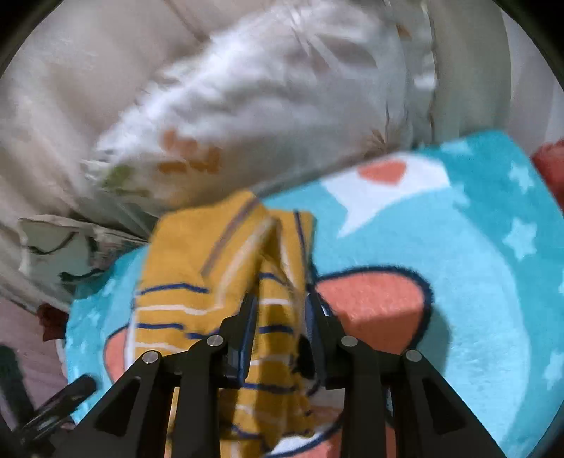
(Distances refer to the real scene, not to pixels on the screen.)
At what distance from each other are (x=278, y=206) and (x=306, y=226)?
67 millimetres

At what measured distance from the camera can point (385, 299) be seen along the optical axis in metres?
0.174

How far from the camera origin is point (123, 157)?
0.640 ft

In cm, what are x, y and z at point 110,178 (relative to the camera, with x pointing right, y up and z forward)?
(-22.5, 8.6, 21.7)

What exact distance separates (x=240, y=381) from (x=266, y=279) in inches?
3.94

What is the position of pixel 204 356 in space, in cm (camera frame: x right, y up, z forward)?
(-2.7, -4.1, 6.7)

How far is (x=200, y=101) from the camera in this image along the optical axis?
16.5 cm

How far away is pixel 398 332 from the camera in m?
0.154

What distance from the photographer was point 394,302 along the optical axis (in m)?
0.168

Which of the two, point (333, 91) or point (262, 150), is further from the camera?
point (262, 150)

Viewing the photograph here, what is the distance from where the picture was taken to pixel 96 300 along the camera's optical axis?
378 millimetres

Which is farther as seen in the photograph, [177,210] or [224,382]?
[177,210]

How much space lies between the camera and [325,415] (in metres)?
0.141

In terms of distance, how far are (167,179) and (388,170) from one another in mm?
270

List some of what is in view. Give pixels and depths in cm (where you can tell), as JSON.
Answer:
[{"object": "blue blanket", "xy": [476, 247]}, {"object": "orange garment", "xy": [182, 260], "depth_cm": 21.9}]

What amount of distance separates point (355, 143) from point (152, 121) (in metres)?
0.225

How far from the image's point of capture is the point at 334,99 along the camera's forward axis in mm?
167

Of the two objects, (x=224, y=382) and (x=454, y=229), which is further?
(x=454, y=229)
